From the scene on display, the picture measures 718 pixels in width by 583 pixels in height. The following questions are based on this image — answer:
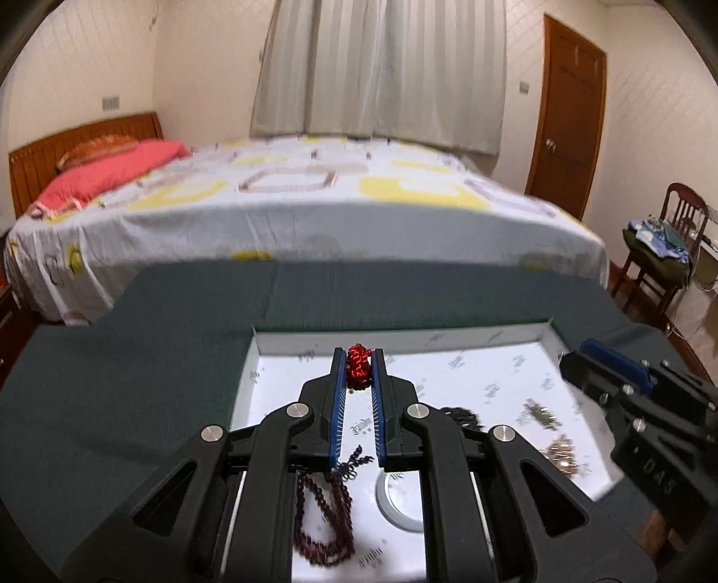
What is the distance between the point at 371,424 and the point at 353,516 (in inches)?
3.07

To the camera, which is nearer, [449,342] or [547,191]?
[449,342]

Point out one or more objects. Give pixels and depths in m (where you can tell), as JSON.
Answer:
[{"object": "red knotted ornament", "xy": [358, 371], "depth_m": 0.116}, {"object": "bed", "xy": [313, 202], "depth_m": 0.444}, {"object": "white-lined tray", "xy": [278, 354], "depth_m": 0.251}, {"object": "dark red bead strand", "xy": [322, 516]}, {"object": "wooden door", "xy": [570, 120]}, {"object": "pale bangle", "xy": [395, 502]}]

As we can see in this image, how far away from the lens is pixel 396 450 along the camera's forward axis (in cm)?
6.2

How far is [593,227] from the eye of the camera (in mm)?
1862

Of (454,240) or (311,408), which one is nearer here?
(311,408)

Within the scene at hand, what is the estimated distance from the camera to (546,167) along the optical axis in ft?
5.502

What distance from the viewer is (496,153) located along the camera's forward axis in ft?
5.290

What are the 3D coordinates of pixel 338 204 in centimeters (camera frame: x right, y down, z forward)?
(-3.4, -14.1, 44.3)

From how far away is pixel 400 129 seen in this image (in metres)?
1.513

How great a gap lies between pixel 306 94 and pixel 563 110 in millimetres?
1954

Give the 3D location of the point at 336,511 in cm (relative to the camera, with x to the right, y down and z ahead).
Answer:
(-1.5, 14.6, 13.9)

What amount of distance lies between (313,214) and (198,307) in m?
0.238

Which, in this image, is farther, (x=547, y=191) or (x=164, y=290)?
(x=547, y=191)

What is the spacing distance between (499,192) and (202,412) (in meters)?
0.777

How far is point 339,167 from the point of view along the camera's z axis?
72.0 cm

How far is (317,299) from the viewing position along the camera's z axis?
1.178 ft

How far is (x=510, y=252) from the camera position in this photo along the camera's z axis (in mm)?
474
